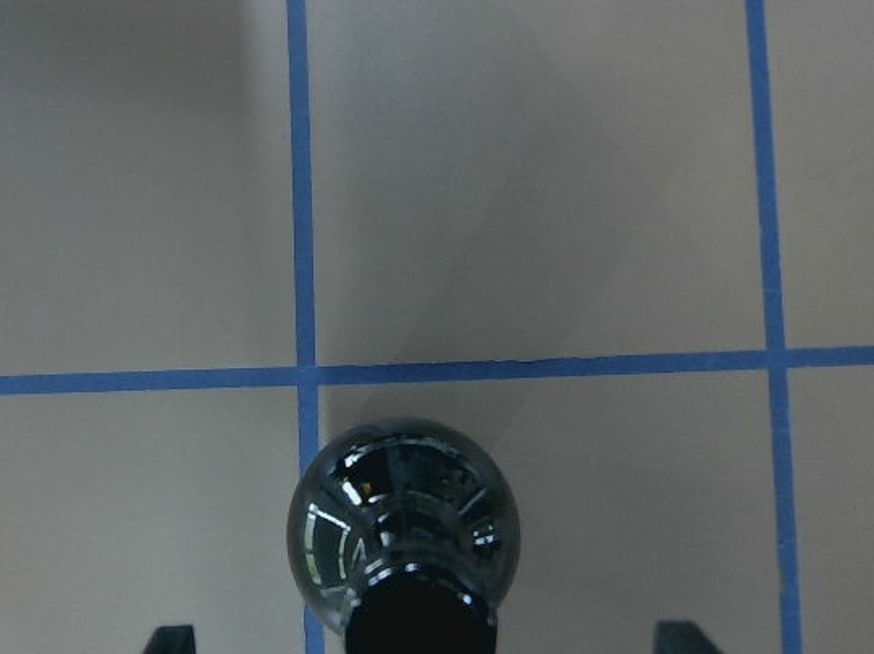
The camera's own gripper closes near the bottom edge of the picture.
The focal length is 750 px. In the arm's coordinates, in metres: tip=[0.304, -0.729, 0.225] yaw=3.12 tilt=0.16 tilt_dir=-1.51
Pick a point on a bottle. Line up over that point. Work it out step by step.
Bottle: pixel (362, 572)
Spot straight below the gripper: (419, 640)
Gap right in the image ≈ -0.011 m
Gap up in the image ≈ 0.019 m
Image right, in the arm's axes = (cos(yaw), sin(yaw)) = (cos(3.12), sin(3.12)) = (-1.000, 0.022)
Image up, in the arm's axes = (-sin(yaw), cos(yaw)) = (-0.022, -1.000)
Move = gap right × image right + gap up × image up = -0.011 × (-1.000, 0.022) + 0.019 × (-0.022, -1.000) = (0.011, -0.019) m
New position = tip + move = (0.304, -0.729) + (0.011, -0.019) = (0.315, -0.748) m
Distance to move = √(0.011² + (-0.019)²) = 0.022 m
Lined up to begin with (within 0.02 m)? 0.022 ≥ 0.02, so no
